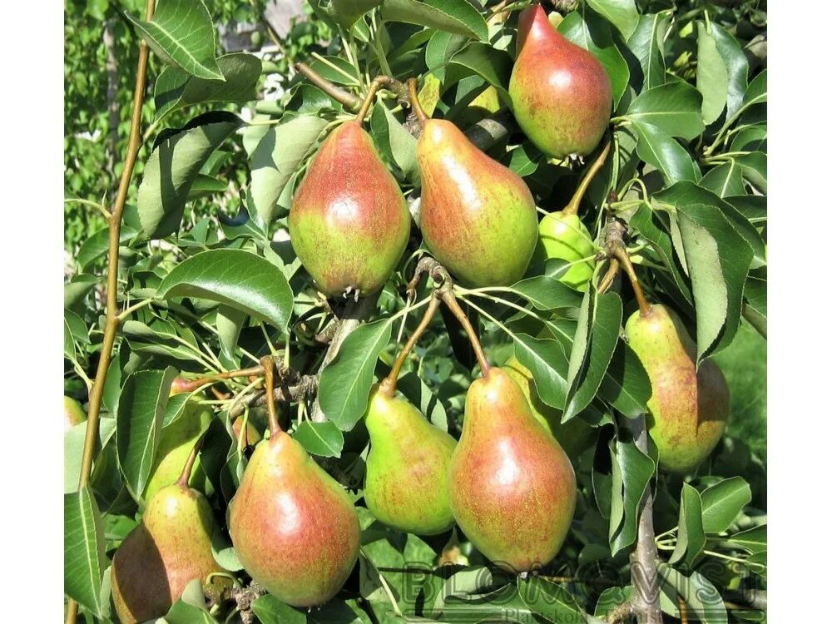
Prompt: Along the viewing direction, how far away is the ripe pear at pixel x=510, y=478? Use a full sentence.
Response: As far as I can tell, the ripe pear at pixel x=510, y=478 is 23.4 inches from the camera.

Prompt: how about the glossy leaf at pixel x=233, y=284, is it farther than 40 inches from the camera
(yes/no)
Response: No.

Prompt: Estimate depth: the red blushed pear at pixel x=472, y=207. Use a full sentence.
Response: The z-distance from the camera to the red blushed pear at pixel x=472, y=207 is 24.2 inches.

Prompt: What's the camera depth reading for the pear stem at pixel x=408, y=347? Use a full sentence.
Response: Seen from the camera, the pear stem at pixel x=408, y=347 lies at a depth of 24.2 inches.

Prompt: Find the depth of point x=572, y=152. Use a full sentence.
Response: The camera depth at point x=572, y=152 is 26.3 inches.

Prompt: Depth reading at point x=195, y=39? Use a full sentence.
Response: The camera's distance to point x=195, y=39 comes out to 23.0 inches.

